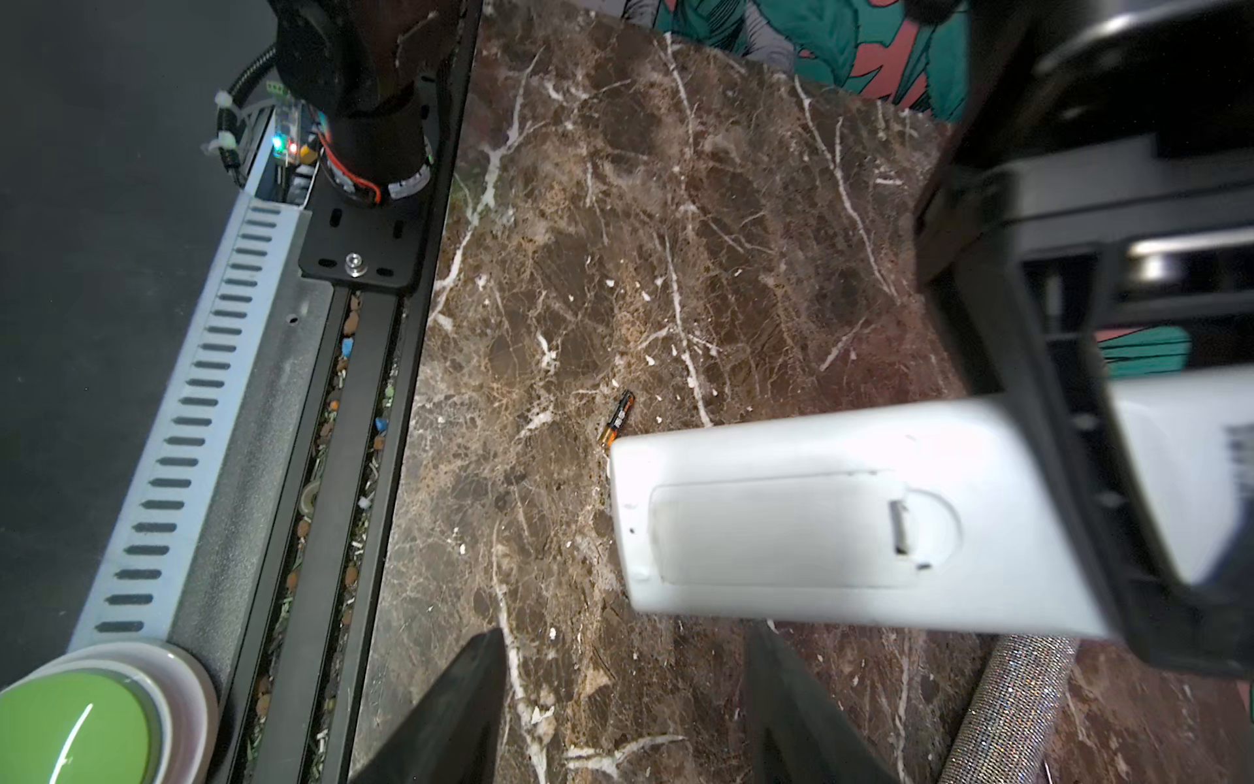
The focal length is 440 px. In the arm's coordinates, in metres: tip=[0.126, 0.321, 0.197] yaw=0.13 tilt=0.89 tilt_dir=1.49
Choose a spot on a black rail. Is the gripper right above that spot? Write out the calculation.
Black rail: at (366, 407)
Where the gripper would land: (536, 622)
Gap right in the image ≈ -0.115 m
Gap up in the image ≈ 0.117 m
Image right, in the arm's axes = (cos(yaw), sin(yaw)) = (cos(0.13), sin(0.13)) = (0.992, 0.130)
Image up, in the arm's axes = (-sin(yaw), cos(yaw)) = (-0.130, 0.992)
Move = gap right × image right + gap up × image up = -0.115 × (0.992, 0.130) + 0.117 × (-0.130, 0.992) = (-0.129, 0.101) m
Target = tip + move = (0.126, 0.321) + (-0.129, 0.101) = (-0.003, 0.422) m
Distance to move = √((-0.129)² + 0.101²) = 0.164 m
Lined up (within 0.02 m)? 0.164 ≥ 0.02, so no
